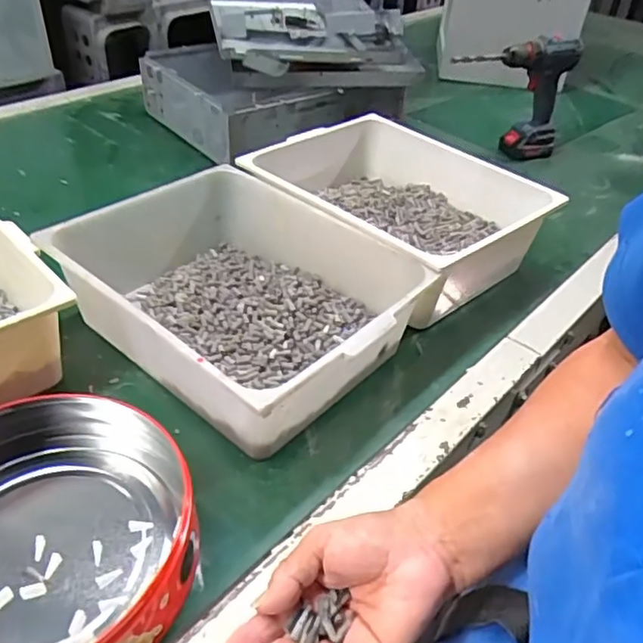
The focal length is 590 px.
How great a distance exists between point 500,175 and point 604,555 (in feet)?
2.344

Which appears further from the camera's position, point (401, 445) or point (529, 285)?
point (529, 285)

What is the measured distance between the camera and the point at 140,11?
135.8 centimetres

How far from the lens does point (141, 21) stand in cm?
136.5

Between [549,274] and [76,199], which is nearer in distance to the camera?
[549,274]

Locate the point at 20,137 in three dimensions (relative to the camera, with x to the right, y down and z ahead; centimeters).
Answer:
(-55.4, -33.9, 109.3)

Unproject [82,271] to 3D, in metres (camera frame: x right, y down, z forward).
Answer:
(-0.237, -0.049, 0.589)

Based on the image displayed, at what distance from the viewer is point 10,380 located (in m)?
0.593

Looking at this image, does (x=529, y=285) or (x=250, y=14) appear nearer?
(x=529, y=285)

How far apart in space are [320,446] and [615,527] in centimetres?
39.8

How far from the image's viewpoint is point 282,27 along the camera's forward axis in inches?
47.43

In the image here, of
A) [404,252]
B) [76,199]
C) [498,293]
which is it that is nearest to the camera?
[404,252]

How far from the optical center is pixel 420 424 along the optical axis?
605 millimetres

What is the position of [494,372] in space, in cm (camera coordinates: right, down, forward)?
(19.6, 5.8, 67.1)

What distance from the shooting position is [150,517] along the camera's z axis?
1.701 feet

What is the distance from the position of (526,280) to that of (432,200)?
0.186 metres

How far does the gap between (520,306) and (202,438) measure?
0.448 meters

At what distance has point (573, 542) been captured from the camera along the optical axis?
0.229m

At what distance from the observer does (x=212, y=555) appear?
0.491 metres

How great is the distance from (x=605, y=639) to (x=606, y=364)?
20.7 cm

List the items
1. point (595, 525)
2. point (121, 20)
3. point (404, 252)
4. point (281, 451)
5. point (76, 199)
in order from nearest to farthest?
point (595, 525) → point (281, 451) → point (404, 252) → point (76, 199) → point (121, 20)

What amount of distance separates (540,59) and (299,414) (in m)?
0.815

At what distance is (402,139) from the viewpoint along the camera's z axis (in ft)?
3.050
